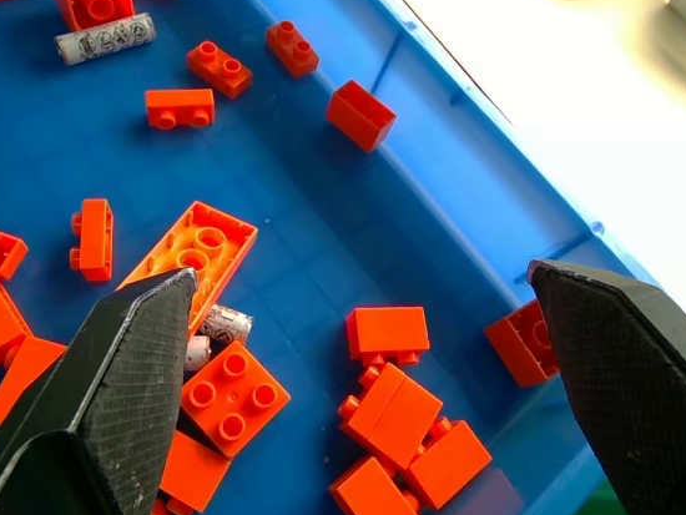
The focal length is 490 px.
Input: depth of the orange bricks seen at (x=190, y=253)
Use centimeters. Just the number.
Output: 18.0
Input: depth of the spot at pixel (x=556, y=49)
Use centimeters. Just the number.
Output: 33.8
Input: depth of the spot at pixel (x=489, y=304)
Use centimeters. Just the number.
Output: 22.5
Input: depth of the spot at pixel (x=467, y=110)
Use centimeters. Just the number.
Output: 20.7
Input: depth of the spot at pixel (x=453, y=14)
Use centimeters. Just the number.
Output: 32.7
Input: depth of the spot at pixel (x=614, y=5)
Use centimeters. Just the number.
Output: 37.5
